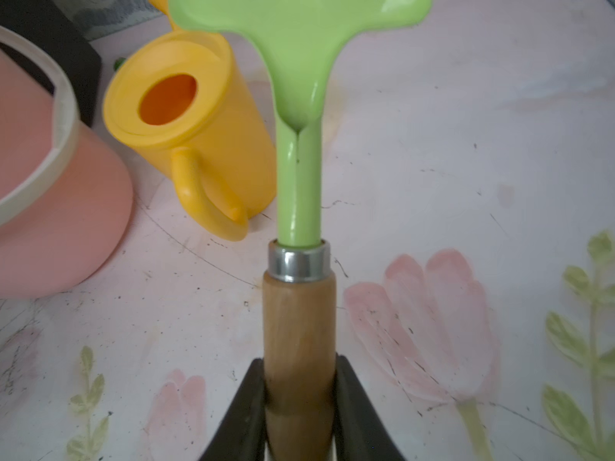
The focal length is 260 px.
(1) From the camera, how far is the light green rake near (x=298, y=159), in centimetres? Just the number. If it isn't there, say unknown.
Solution: 7
